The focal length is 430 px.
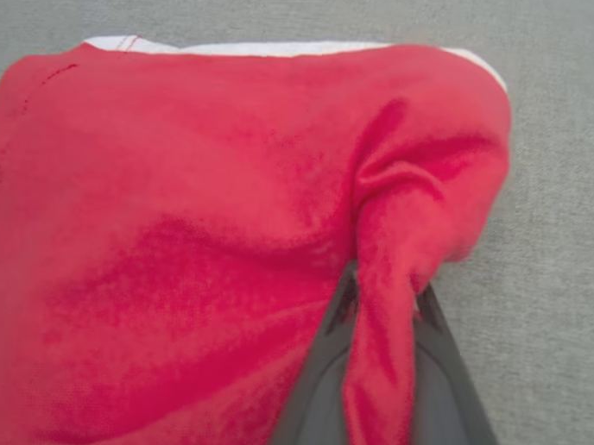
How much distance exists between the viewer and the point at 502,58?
19.4 centimetres

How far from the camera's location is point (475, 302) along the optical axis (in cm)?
13.2

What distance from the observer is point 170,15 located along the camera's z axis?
0.247m

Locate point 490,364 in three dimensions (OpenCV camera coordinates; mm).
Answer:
(59, 44, 121)

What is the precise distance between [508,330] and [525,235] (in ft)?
0.120

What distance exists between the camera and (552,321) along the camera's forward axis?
124 mm

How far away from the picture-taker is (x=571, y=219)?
0.463 feet

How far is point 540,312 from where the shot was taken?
4.97 inches

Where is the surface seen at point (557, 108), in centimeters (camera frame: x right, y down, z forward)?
(11.3, -5.1, 17.1)

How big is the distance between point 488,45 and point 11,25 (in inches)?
9.99

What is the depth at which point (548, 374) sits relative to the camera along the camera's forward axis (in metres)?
0.117

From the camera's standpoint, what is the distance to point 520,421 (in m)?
0.112

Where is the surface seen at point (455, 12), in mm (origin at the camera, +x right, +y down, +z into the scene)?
(85, -114, 220)

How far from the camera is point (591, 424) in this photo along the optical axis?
10.8 centimetres
